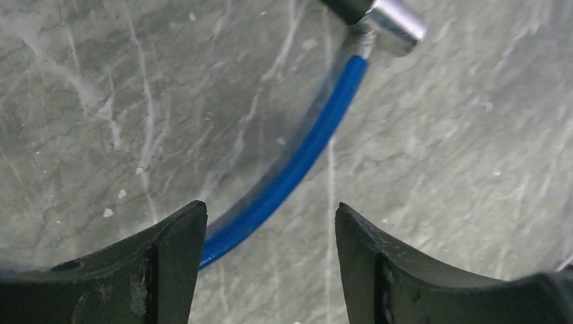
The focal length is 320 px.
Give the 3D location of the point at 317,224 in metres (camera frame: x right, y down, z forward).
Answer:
(0.020, 0.040, 0.207)

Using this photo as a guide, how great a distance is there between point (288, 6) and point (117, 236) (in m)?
0.142

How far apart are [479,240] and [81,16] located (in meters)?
0.347

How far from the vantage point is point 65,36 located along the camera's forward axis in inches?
4.96

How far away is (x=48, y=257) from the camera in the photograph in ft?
0.461

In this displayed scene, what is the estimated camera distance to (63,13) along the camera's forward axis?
0.124 metres

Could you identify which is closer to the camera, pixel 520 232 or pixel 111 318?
pixel 111 318

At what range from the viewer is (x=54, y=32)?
0.124 meters

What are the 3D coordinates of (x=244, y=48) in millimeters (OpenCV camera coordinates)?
(-21, -56, 160)

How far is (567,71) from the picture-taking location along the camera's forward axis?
1.002 feet

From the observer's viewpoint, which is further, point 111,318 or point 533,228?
point 533,228

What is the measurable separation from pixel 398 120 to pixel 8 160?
210mm

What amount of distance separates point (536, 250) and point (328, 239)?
309 millimetres

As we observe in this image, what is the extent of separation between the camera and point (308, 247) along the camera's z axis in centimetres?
20.9

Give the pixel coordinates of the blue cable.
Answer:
[297,164]

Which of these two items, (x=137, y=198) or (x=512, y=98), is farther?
(x=512, y=98)

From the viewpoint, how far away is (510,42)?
0.256 m

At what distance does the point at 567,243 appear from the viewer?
1.334 feet
